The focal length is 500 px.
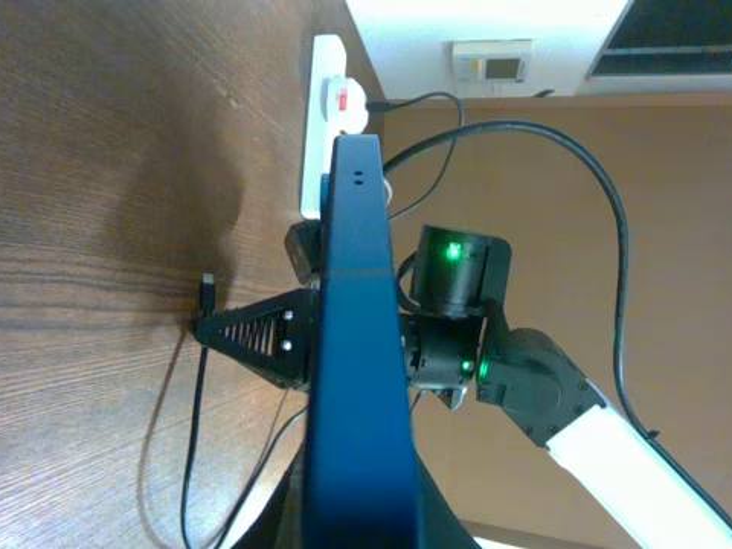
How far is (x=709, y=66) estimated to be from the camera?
0.84m

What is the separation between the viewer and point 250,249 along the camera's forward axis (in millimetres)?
422

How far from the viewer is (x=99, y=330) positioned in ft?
0.83

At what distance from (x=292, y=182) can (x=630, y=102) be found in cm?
68.7

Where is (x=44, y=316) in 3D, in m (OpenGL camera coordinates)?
(-0.144, -0.019, -0.219)

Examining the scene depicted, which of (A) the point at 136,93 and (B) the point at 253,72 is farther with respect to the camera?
(B) the point at 253,72

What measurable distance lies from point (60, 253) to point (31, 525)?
12.3 cm

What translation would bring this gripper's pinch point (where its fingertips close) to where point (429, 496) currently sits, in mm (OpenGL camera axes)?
(10, 5, 30)

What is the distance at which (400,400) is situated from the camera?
2.98 inches

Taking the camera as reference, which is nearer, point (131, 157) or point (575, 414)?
point (131, 157)

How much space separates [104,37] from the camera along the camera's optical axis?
0.795 feet

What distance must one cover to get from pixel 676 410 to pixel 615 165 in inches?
17.05

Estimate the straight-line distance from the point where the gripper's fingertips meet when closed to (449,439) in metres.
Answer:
0.87

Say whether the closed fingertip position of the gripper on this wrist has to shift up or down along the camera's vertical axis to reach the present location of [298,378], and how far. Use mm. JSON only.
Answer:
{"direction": "down", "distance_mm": 36}

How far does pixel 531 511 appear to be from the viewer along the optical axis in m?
0.87

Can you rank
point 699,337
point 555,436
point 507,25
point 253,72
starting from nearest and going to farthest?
point 555,436 → point 253,72 → point 507,25 → point 699,337

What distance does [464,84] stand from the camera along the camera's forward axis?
0.87 m

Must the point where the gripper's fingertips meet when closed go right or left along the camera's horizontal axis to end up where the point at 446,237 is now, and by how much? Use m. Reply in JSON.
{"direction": "right", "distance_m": 0.060}

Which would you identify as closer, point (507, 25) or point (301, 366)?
point (301, 366)

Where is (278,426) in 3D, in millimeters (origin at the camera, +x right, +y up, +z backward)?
(-93, -160, -520)

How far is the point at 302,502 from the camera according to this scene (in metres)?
0.06

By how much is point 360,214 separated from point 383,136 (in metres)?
0.90

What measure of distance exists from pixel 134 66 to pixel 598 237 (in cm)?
80.9

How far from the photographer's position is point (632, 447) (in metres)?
0.35

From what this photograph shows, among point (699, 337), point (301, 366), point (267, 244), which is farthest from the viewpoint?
point (699, 337)

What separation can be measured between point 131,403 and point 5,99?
6.66 inches

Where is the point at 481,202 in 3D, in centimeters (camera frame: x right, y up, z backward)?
(21.3, 13.4, -92.2)
